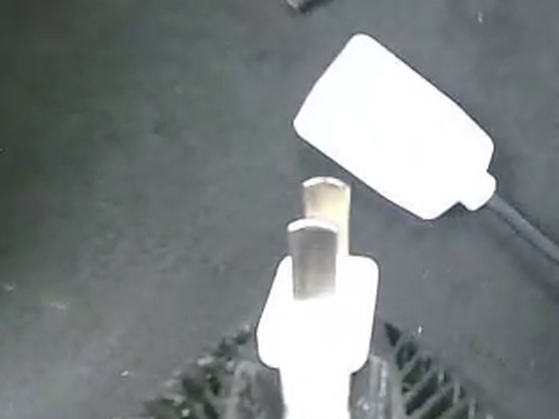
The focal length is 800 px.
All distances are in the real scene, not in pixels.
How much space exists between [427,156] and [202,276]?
0.079 meters

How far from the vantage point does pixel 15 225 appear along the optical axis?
247mm

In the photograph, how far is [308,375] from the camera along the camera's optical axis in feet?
0.337

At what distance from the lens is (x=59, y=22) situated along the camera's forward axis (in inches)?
9.36

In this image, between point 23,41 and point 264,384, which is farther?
point 23,41

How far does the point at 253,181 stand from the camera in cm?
24.3

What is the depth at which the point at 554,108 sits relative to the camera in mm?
236

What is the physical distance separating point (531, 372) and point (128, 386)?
4.99 inches

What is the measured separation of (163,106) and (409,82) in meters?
0.072

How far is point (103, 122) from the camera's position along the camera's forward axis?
0.793ft

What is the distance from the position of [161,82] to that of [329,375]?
0.154 m

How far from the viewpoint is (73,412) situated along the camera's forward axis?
0.837ft

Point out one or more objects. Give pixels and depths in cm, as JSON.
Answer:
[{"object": "white two-prong plug", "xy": [321, 299], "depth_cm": 10.4}, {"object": "black cloth", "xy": [27, 36], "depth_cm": 23.9}, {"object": "outlet socket", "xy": [397, 129], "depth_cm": 21.6}]

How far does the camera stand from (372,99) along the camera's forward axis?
21.5cm

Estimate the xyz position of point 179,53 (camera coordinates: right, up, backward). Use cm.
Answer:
(-2.8, 4.5, -23.8)

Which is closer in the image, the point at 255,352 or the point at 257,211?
the point at 255,352

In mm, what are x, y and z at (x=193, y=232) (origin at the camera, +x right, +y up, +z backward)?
(-26, -7, -246)
